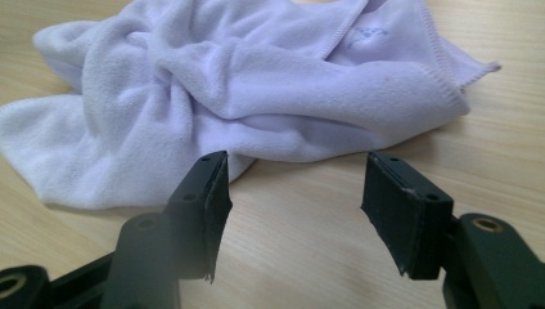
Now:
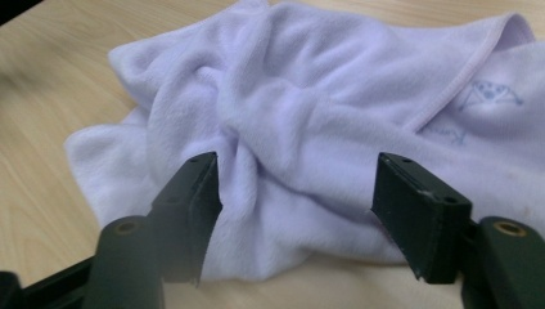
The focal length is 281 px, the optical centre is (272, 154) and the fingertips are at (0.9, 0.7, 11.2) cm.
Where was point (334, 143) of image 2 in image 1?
[254, 75]
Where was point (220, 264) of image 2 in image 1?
[165, 184]
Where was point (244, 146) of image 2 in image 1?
[177, 84]
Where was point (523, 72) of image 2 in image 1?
[386, 16]
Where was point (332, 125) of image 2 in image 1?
[249, 60]
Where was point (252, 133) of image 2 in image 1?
[181, 69]
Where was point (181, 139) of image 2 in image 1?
[117, 86]
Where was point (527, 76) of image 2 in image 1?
[388, 17]
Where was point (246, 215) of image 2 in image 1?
[183, 137]
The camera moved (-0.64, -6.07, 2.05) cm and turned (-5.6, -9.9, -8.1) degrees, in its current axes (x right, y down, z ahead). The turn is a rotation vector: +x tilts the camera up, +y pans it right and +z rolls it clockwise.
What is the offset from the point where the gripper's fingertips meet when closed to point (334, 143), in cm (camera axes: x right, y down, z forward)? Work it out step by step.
Same point in image 1: (254, 75)
Lens distortion: small
Without the rotation = (254, 75) rotated by (5.6, 9.9, 8.1) degrees = (317, 45)
Parallax in y = 45 - 143 = -98 px
Pixels from centre = 45 - 154 = -109 px
Depth = (focal length * move down - pixels from centre * move ahead) / parallax = (281 * (-6.07) - (-109) * 2.05) / (-98) = (-1705.67 - (-223.45)) / (-98) = -1482.22 / (-98) = 15.1 cm
Right of the camera = (x - centre x) * depth / focal length = (334 - 272) * 15.1 / 281 = 3.3 cm
Down from the camera = (y - centre y) * depth / focal length = (143 - 154) * 15.1 / 281 = -0.6 cm
Offset = (right, down, depth) - fingertips = (3.3, -0.6, 15.1) - (0.9, 0.7, 11.2) = (2.4, -1.3, 3.9) cm
If I closed now, would that point be between the fingertips? no
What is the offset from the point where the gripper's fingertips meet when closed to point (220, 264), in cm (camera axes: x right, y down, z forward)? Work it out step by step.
Same point in image 1: (165, 184)
Lens distortion: small
Without the rotation = (165, 184) rotated by (5.6, 9.9, 8.1) degrees = (217, 144)
Parallax in y = 144 - 264 = -120 px
Pixels from centre = 144 - 154 = -10 px
Depth = (focal length * move down - pixels from centre * move ahead) / parallax = (281 * (-6.07) - (-10) * 2.05) / (-120) = (-1705.67 - (-20.5)) / (-120) = -1685.17 / (-120) = 14.0 cm
Right of the camera = (x - centre x) * depth / focal length = (220 - 272) * 14.0 / 281 = -2.6 cm
Down from the camera = (y - centre y) * depth / focal length = (264 - 154) * 14.0 / 281 = 5.5 cm
Offset = (right, down, depth) - fingertips = (-2.6, 5.5, 14.0) - (0.9, 0.7, 11.2) = (-3.5, 4.8, 2.8) cm
If I closed now, would that point be between the fingertips? no
